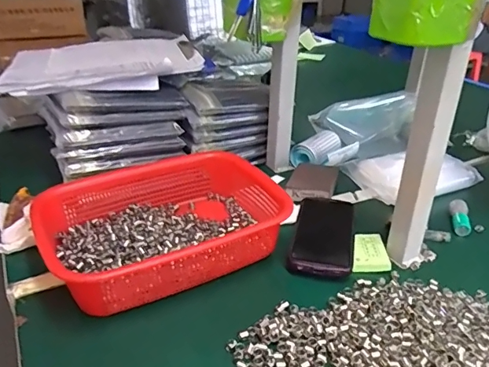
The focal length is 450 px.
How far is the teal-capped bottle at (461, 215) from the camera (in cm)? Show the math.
Endpoints: (456, 199), (463, 237)
True size ~ 5.5 cm
Size in pixels = sqrt((463 - 456)**2 + (237 - 199)**2) = 39 px
Depth = focal length * true size / size in pixels = 450 * 5.5 / 39 = 63.5 cm
